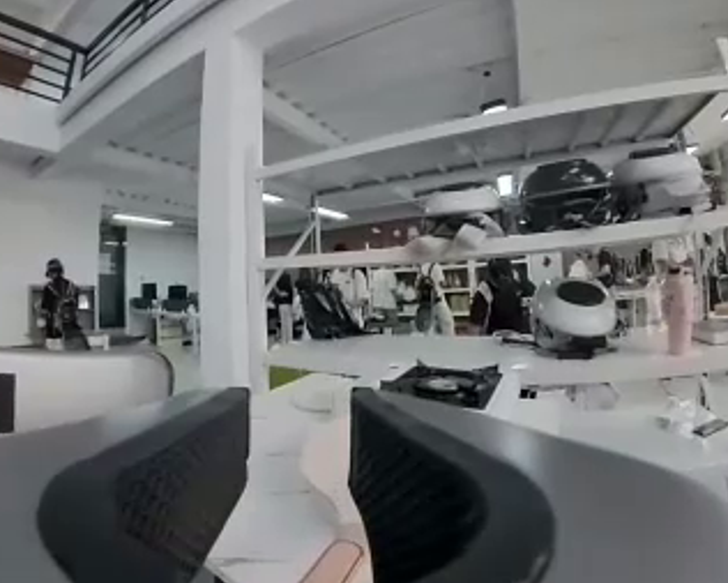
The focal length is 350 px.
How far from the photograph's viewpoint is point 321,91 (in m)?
2.46

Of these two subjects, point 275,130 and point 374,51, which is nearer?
point 374,51

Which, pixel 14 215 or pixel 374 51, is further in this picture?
pixel 14 215

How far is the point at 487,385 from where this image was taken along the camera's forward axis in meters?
0.68

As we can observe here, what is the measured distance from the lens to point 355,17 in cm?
164.0

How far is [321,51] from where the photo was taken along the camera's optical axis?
194.5cm

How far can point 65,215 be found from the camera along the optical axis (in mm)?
3256

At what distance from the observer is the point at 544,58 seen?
2.14 meters

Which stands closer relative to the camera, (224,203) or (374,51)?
(224,203)

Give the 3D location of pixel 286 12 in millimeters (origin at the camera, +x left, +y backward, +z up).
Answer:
(318, -1262, 1284)

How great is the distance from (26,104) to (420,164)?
346.8cm

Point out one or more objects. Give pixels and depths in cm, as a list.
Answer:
- stove (445, 381): 72.8 cm

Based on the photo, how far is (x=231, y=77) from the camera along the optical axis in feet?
4.46

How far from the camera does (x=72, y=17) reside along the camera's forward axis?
2696mm

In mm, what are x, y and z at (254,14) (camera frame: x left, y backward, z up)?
(486, -1275, 1313)

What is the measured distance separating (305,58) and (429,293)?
3637 millimetres

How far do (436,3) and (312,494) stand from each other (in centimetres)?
225.4

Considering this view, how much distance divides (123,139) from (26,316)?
2.41 meters
